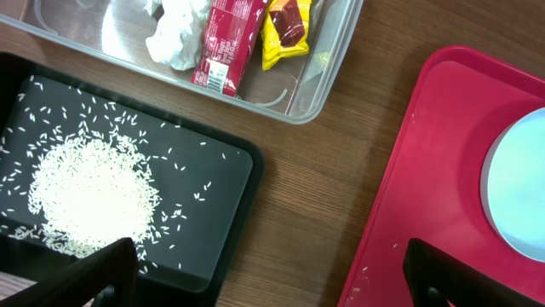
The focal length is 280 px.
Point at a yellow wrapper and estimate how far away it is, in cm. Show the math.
Position in the image: (285, 31)
Edge pixels: (261, 34), (306, 34)
Size in pixels = 306 - 261 = 45 px
Actual size ≈ 4.5 cm
Depth = focal length * actual size / size in pixels = 280 * 4.5 / 45 = 28.0 cm
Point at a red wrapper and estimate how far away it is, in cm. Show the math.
Position in the image: (226, 43)
Edge pixels: (204, 34), (251, 50)
Size in pixels = sqrt((251 - 204)^2 + (50 - 34)^2) = 50 px
Actual size ≈ 4.6 cm
Depth = focal length * actual size / size in pixels = 280 * 4.6 / 50 = 25.8 cm
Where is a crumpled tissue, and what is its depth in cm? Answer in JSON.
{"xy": [178, 34], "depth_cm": 23.8}
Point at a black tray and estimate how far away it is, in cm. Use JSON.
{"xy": [213, 196], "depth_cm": 29.6}
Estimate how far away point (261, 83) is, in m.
0.30
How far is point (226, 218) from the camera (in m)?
0.30
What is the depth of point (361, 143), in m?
0.32
